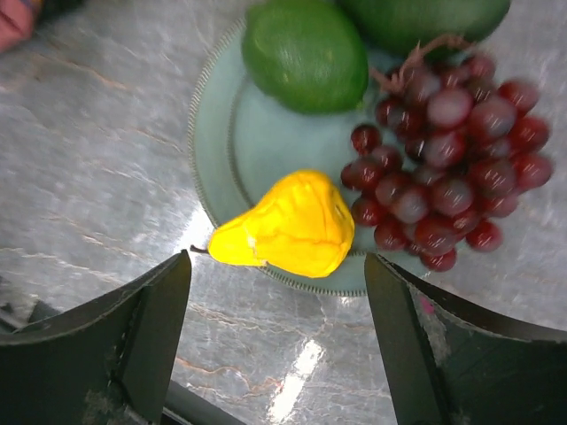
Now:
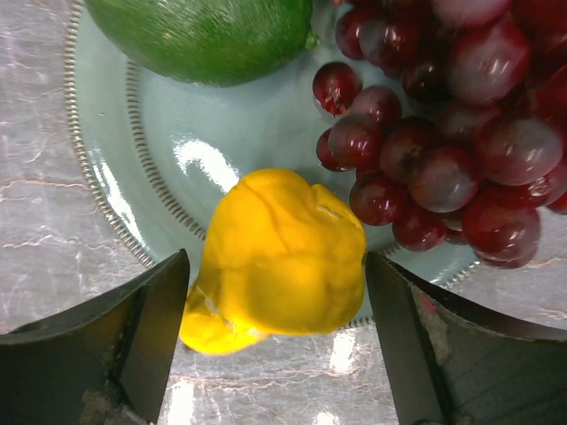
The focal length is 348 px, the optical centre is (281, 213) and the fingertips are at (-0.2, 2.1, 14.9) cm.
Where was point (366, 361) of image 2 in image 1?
[328, 331]
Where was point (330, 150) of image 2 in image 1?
[351, 173]
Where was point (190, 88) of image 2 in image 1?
[281, 109]
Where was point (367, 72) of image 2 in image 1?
[386, 135]
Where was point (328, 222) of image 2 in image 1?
[336, 216]
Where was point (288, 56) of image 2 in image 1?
[344, 110]
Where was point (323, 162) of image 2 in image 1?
[343, 181]
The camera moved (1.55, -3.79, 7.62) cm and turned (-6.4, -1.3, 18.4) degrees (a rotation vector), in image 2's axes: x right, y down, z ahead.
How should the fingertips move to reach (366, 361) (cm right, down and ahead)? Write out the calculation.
Match in image 1: (328, 331)
Lens distortion: small
Without the rotation = (328, 331) rotated by (6.4, 1.3, -18.4) degrees = (363, 269)
Disparity in y = 269 − 361 = -92 px
Pixels from centre = 269 − 213 = 56 px
Depth = (focal length × move down − pixels from centre × move ahead) / disparity = (348 × (-3.79) − 56 × 7.62) / (-92) = (-1318.92 − 426.72) / (-92) = -1745.64 / (-92) = 19.0 cm
Right of the camera = (x − centre x) × depth / focal length = (366 − 281) × 19.0 / 348 = 4.6 cm
Down from the camera = (y − centre y) × depth / focal length = (361 − 213) × 19.0 / 348 = 8.1 cm
From the fingertips = (right, down, depth) − fingertips = (4.6, 8.1, 19.0) − (-0.2, 2.1, 14.9) = (4.8, 6.0, 4.1) cm
Between the fingers? no
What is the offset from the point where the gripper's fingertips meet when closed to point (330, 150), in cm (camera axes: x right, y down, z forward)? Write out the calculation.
Match in image 1: (351, 173)
Lens distortion: small
Without the rotation = (351, 173) rotated by (6.4, 1.3, -18.4) degrees = (338, 111)
Disparity in y = 111 − 150 = -39 px
Pixels from centre = 111 − 213 = -102 px
Depth = (focal length × move down − pixels from centre × move ahead) / disparity = (348 × (-3.79) − (-102) × 7.62) / (-39) = (-1318.92 − (-777.24)) / (-39) = -541.68 / (-39) = 13.9 cm
Right of the camera = (x − centre x) × depth / focal length = (330 − 281) × 13.9 / 348 = 2.0 cm
Down from the camera = (y − centre y) × depth / focal length = (150 − 213) × 13.9 / 348 = -2.5 cm
From the fingertips = (right, down, depth) − fingertips = (2.0, -2.5, 13.9) − (-0.2, 2.1, 14.9) = (2.2, -4.6, -1.0) cm
Between the fingers? no
